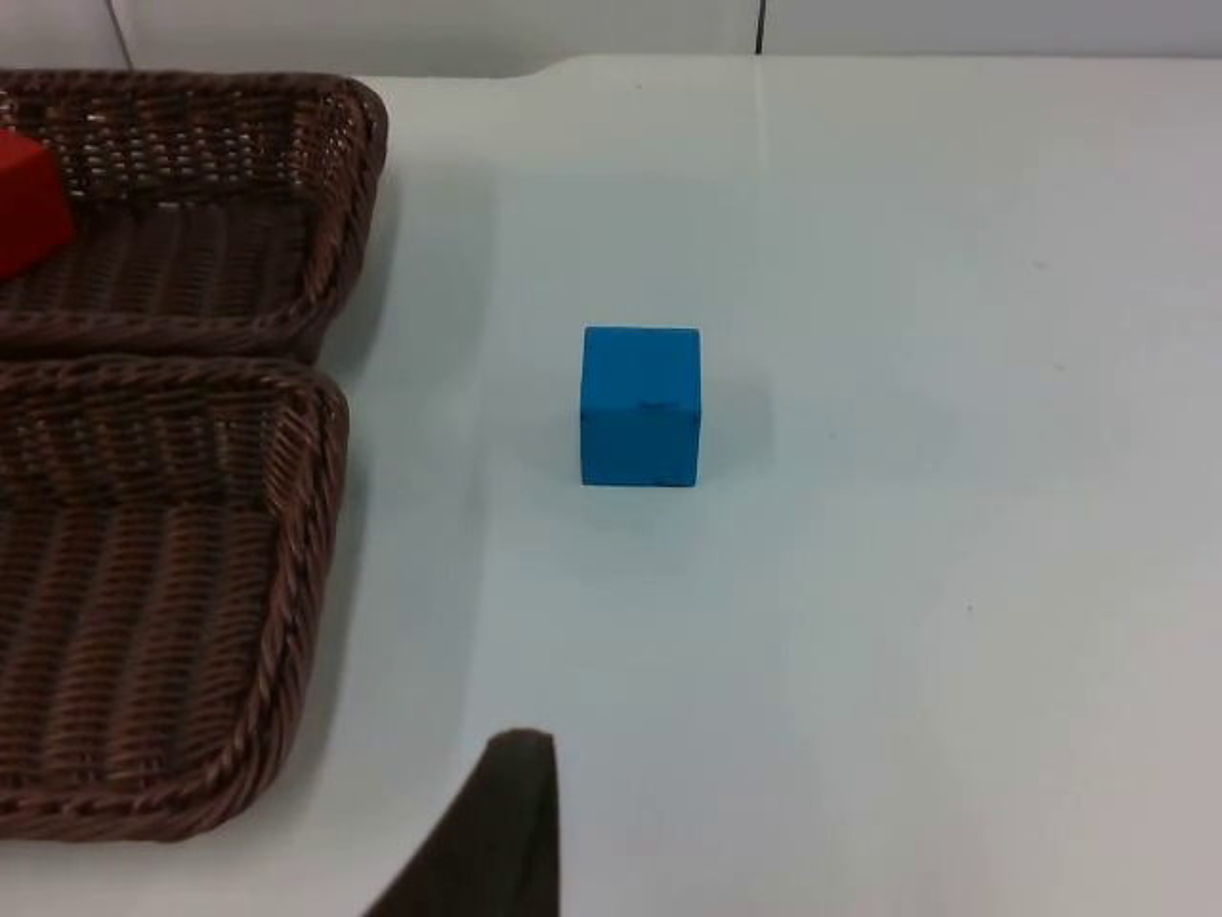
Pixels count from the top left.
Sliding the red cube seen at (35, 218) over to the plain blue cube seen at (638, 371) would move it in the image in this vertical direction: down.
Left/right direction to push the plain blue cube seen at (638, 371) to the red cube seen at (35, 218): left.
